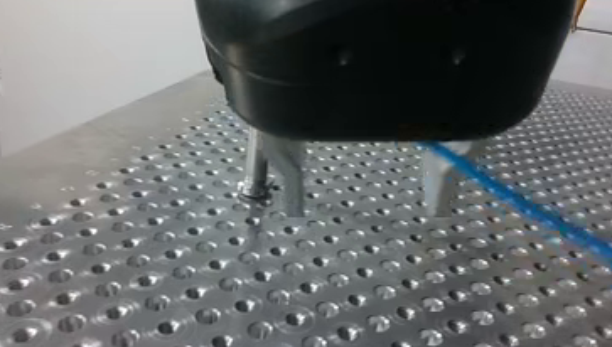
Question: i need the depth for the point at (107, 155)
(in centimeters)
Answer: 30.1

Question: how far is it the point at (312, 288) to the point at (107, 155)
(in centimeters)
Answer: 15.8

Question: Depth to the point at (494, 219), please. (in centimeters)
Answer: 28.4

Question: Say how much deeper the point at (110, 157) sits than the point at (59, 214). (in centimeters)
Answer: 6.0

Question: Pick the nearer of the point at (7, 181) and the point at (107, 27).
Answer: point at (7, 181)

Question: How far into the scene is the point at (312, 288), counting from the camera? (in centimeters)
Answer: 21.2

